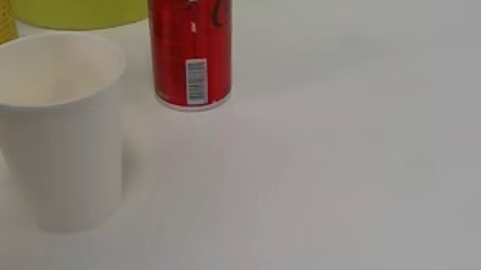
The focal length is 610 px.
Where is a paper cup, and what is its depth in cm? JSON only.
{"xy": [55, 124], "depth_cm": 26.3}
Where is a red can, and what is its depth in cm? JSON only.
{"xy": [190, 17], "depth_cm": 35.7}
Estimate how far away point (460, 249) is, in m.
0.293
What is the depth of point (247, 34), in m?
0.492
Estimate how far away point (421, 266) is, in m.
0.285
